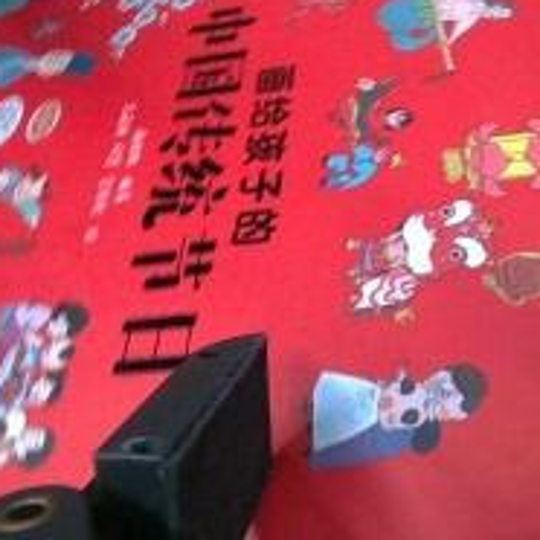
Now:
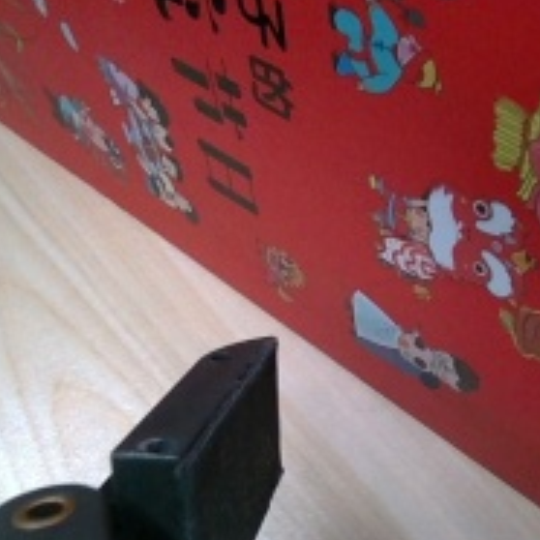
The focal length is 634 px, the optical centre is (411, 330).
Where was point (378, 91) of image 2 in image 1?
moved
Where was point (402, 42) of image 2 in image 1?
moved
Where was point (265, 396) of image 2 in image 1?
on the gripper
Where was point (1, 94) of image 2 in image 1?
out of view
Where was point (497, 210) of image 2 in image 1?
moved
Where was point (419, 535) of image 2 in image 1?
out of view
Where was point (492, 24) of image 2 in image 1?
moved
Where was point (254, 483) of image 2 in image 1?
on the gripper
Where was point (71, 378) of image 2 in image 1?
out of view
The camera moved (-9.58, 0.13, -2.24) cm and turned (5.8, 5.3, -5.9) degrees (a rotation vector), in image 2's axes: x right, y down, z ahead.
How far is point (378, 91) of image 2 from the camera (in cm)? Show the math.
In image 1: it moved, so can't triangulate
Estimated depth ~ 7.2 cm
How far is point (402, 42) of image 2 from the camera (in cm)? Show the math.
In image 1: it moved, so can't triangulate
Estimated depth ~ 6.6 cm
